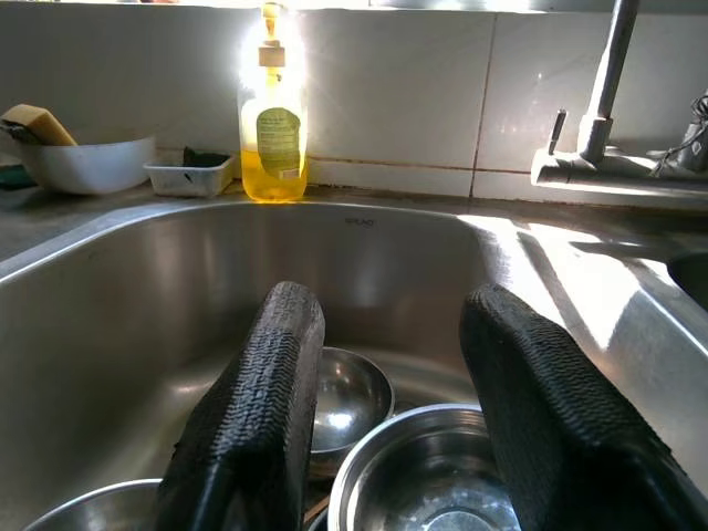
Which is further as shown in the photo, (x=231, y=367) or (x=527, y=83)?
(x=527, y=83)

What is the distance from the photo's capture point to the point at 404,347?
507mm

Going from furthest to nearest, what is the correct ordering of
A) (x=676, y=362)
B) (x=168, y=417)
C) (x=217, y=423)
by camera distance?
(x=168, y=417)
(x=676, y=362)
(x=217, y=423)

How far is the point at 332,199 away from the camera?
0.496 metres

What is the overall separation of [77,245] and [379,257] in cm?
28.1

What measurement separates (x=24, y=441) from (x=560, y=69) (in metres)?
0.556

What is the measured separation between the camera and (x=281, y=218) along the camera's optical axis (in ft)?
1.595

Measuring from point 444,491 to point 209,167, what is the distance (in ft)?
1.327

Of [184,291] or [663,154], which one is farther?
[184,291]

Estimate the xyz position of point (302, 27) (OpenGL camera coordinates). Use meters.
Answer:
(-0.054, 0.246, -0.473)

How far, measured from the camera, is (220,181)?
1.591 ft

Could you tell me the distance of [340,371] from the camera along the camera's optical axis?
46.0 centimetres

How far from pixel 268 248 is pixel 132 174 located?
16.5 cm

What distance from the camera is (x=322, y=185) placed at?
0.536m

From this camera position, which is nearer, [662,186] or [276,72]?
[662,186]

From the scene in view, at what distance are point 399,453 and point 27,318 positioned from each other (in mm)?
284

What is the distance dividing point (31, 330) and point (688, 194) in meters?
0.517

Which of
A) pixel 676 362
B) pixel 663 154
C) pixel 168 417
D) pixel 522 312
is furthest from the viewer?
pixel 168 417

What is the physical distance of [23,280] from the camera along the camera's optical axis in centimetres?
31.0

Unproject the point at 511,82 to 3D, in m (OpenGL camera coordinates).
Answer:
(0.163, 0.183, -0.461)

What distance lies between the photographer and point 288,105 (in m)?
0.446

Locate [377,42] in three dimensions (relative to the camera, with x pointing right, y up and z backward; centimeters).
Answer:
(2.5, 22.7, -46.7)

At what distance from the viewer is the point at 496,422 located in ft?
0.267
